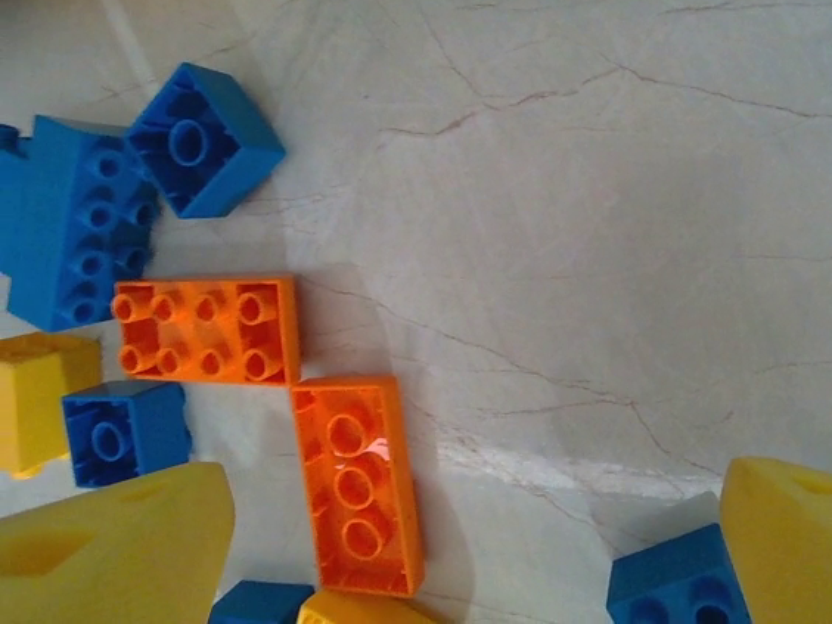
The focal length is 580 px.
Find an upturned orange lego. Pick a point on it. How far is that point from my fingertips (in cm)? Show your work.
Where the fingertips would meet: at (474, 490), depth: about 9.3 cm
Upturned orange lego: at (357, 484), depth: about 17.4 cm
Forward = object depth - fingertip depth = 17.4 - 9.3 = 8.1 cm
Right of the fingertips: about -3.4 cm
Down from the fingertips: about 2.9 cm
Total distance = sqrt(forward^2 + right^2 + down^2) = sqrt(8.1^2 + (-3.4)^2 + 2.9^2) = 9.3 cm
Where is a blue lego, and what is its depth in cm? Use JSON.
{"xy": [671, 595], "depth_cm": 13.6}
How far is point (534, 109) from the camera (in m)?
0.15
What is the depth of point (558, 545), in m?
0.16
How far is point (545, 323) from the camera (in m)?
0.16
